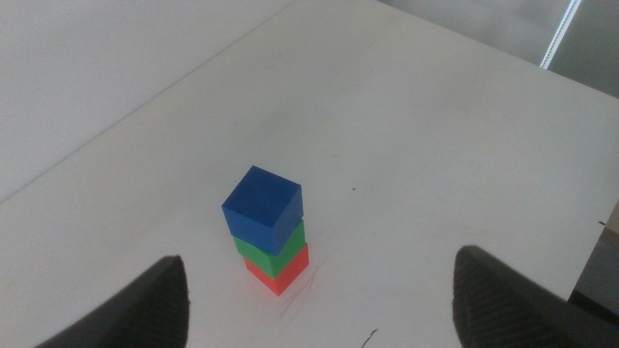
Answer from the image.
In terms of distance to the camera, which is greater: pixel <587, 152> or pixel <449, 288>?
pixel <587, 152>
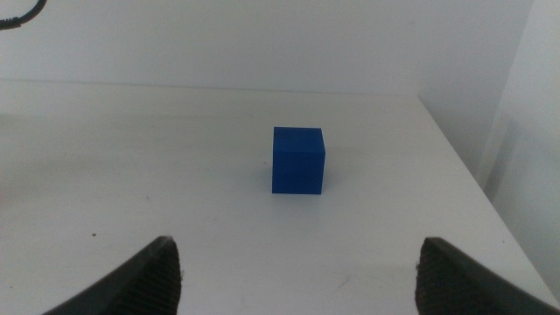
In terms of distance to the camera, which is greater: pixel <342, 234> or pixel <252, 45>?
pixel <252, 45>
